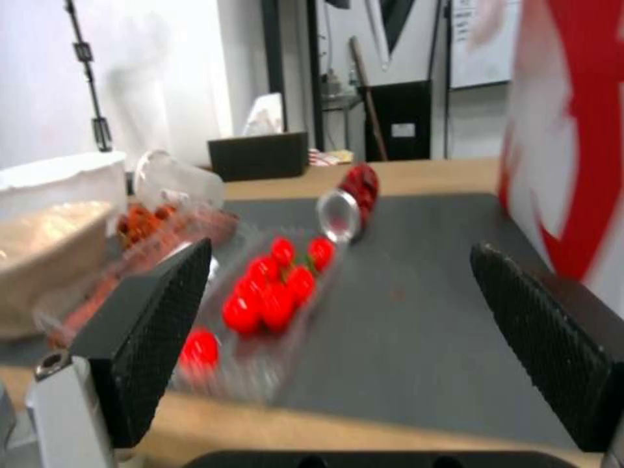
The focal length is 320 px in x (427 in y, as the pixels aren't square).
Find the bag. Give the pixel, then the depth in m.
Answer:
(572,162), 0.242 m

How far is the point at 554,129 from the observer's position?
0.871ft

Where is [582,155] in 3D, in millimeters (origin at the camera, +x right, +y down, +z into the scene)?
(200, -45, 232)

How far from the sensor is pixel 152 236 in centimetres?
35.3

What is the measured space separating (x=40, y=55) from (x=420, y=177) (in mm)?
1117

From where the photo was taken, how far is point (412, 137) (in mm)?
2642

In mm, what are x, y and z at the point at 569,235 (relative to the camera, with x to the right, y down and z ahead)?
(204, 0, 249)

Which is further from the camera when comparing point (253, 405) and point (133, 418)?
point (253, 405)

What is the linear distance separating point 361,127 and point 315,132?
123.3cm

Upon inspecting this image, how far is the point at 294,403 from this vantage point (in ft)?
0.699

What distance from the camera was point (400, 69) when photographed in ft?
8.225

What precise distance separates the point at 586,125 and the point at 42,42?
126.5 cm

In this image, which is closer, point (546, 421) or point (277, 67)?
point (546, 421)

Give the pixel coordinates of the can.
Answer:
[353, 194]

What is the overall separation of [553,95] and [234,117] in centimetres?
74.1

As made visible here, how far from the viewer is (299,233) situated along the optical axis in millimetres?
376

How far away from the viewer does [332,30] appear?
8.203 feet

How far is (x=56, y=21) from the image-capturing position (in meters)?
0.889

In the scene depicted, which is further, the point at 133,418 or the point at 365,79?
the point at 365,79
